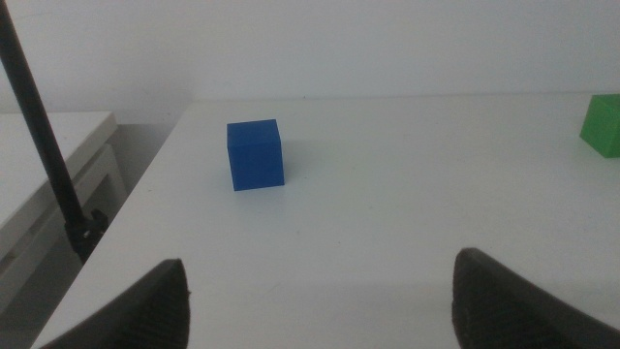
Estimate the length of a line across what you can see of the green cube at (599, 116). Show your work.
True size ≈ 6.4 cm
Edge pixels: (599, 95), (599, 153)
Apparent size = 153 - 95 = 58 px
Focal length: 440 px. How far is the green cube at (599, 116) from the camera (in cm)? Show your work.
Depth = focal length · true size / apparent size = 440 · 6.4 / 58 = 48.6 cm
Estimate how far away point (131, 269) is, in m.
0.359
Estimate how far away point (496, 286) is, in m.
0.094
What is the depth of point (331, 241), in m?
0.378
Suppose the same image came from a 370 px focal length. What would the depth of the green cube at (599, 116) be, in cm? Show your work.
Depth = focal length · true size / apparent size = 370 · 6.4 / 58 = 40.8 cm
